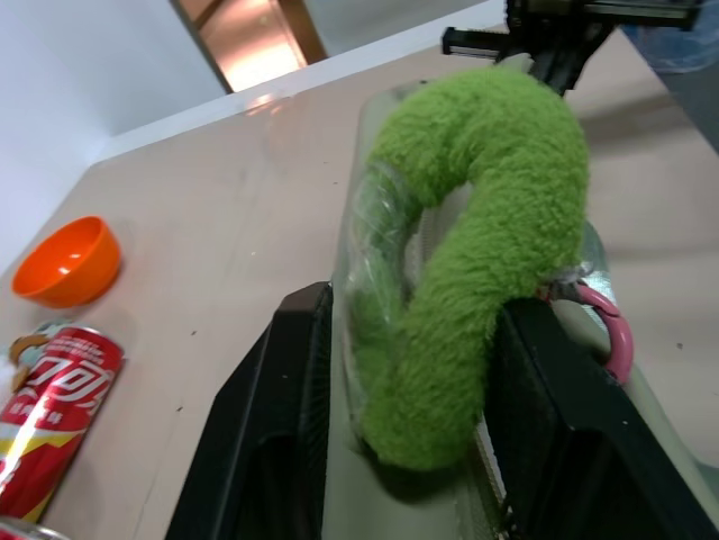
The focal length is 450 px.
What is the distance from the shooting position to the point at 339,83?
60.6cm

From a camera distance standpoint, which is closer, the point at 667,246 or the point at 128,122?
the point at 667,246

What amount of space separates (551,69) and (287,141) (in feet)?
1.233

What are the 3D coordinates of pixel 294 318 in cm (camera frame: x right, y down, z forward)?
(-1.1, 0.8, 7.4)

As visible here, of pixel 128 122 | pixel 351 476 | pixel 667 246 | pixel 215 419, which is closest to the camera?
pixel 215 419

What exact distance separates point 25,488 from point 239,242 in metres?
0.246

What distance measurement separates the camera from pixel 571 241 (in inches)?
2.98

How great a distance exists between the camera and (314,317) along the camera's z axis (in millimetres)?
73

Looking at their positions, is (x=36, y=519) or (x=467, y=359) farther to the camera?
(x=36, y=519)

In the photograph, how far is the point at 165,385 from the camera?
0.343 meters

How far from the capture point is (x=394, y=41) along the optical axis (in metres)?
0.634

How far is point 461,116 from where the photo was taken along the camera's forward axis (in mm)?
80

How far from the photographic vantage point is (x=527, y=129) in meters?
0.075

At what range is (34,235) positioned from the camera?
65.1 centimetres

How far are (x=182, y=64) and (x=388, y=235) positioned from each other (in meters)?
1.163

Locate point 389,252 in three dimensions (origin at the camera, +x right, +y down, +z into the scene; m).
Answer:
(0.005, -0.003, 0.085)

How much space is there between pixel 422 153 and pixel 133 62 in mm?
1027

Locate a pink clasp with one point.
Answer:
(601, 326)

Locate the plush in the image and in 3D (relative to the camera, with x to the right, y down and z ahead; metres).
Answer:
(472,258), at (0.019, -0.002, 0.075)
